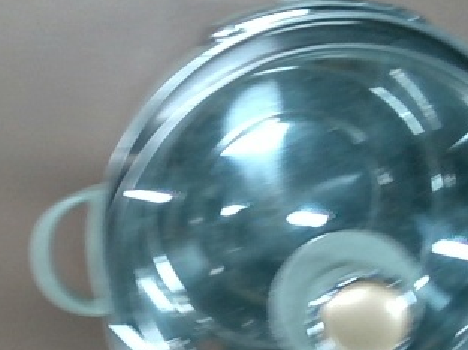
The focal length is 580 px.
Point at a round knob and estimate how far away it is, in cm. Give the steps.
Pixel: (367, 319)
Endpoints: (339, 290), (394, 349)
Size in pixels = √((394 − 339)² + (349 − 290)²) = 81 px
Physical size ≈ 3.5 cm
Depth = focal length × physical size ÷ size in pixels = 580 × 3.5 ÷ 81 = 25.1 cm
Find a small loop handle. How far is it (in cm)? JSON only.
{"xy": [60, 252], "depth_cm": 44.2}
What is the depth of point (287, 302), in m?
0.261
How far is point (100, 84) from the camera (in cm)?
40.6
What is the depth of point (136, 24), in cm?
39.5
